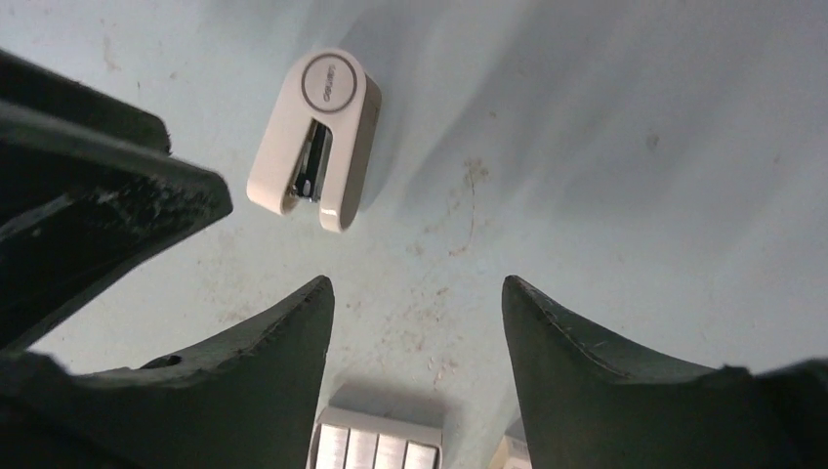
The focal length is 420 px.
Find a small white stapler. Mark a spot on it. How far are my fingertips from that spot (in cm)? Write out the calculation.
Where the fingertips would meet: pixel (415, 285), depth ≈ 14.9 cm
Small white stapler: pixel (314, 149), depth ≈ 16.1 cm
Forward = object depth - fingertip depth = 16.1 - 14.9 = 1.2 cm
Right of the fingertips ≈ -3.9 cm
Down from the fingertips ≈ -5.1 cm
Distance = √(forward² + right² + down²) = √(1.2² + (-3.9)² + (-5.1)²) = 6.5 cm
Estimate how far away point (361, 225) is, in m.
0.18
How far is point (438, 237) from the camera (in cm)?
17.9
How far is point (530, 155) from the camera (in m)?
0.17
